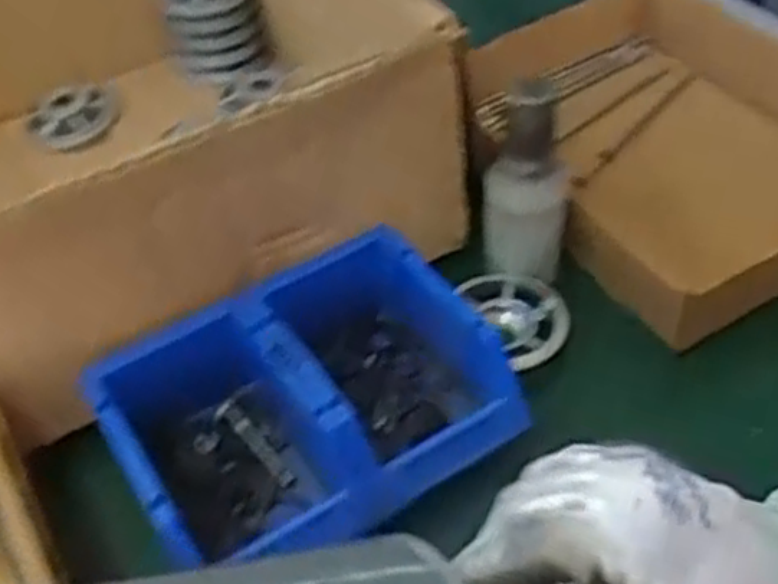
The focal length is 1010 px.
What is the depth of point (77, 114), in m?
0.811
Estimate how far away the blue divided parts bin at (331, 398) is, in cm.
59.3
